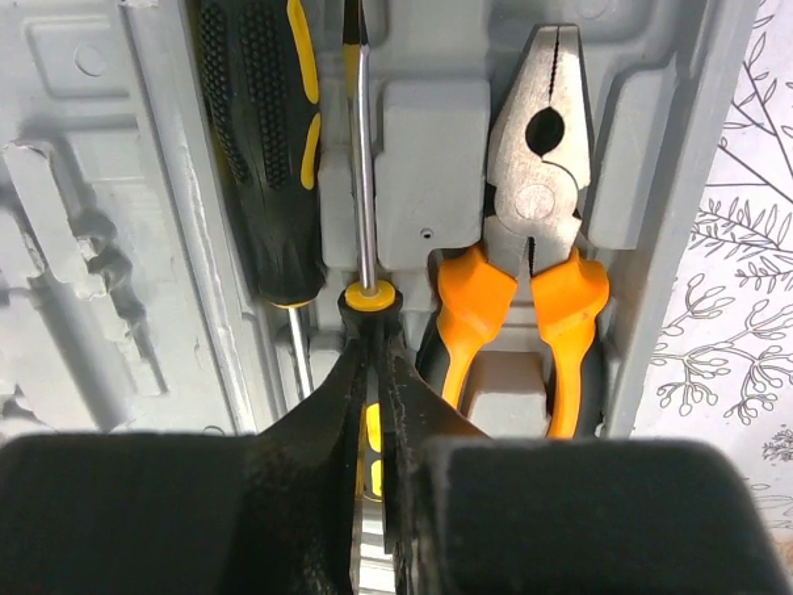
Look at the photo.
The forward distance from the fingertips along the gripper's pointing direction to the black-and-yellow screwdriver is 2.0 cm.
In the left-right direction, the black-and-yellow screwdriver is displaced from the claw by 2.4 cm to the left.
